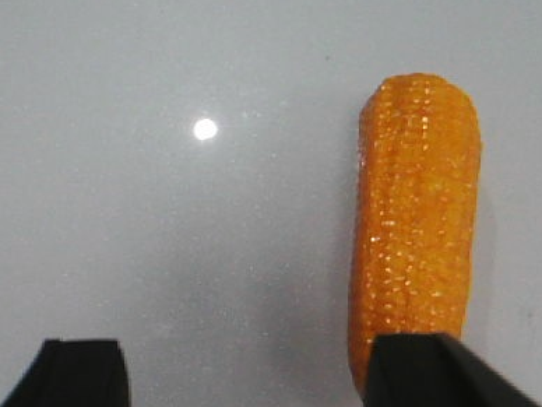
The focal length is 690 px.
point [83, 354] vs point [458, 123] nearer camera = Point [83, 354]
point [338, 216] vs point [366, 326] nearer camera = Point [366, 326]
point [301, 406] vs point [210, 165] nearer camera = Point [301, 406]
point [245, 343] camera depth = 271 mm
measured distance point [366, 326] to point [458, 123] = 83 mm
